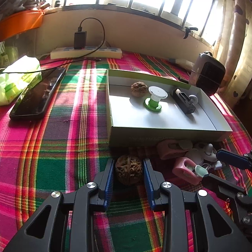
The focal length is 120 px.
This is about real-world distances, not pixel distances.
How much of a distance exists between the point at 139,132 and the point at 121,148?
0.108 ft

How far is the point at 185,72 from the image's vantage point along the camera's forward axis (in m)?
0.46

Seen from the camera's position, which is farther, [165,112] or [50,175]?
[165,112]

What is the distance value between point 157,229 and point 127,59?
46.1cm

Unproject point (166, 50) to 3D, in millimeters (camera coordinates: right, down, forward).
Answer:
(202, -385, 493)

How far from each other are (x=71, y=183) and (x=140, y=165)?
0.07 m

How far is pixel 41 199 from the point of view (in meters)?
0.08

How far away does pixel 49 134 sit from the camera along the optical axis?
135 millimetres

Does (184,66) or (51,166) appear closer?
(51,166)

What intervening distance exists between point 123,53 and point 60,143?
46.0cm

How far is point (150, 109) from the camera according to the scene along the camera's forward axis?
20.3cm

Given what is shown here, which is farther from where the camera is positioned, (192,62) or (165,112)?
(192,62)

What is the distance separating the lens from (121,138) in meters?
0.13

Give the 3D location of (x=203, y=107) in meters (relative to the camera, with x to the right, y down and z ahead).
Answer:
(0.197, -0.049, 0.256)

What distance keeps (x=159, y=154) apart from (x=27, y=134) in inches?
7.15

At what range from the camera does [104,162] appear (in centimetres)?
12.8

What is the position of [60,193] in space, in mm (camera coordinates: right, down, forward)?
(-45, 46, 63)

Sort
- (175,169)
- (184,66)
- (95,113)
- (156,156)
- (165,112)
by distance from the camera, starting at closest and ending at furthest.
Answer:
(175,169)
(156,156)
(95,113)
(165,112)
(184,66)

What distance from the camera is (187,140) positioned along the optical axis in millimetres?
149

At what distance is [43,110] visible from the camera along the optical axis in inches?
5.68

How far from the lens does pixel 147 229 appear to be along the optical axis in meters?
0.09

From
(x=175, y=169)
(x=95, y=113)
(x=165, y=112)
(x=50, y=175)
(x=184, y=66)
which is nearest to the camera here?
(x=50, y=175)

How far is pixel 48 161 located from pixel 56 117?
70 mm
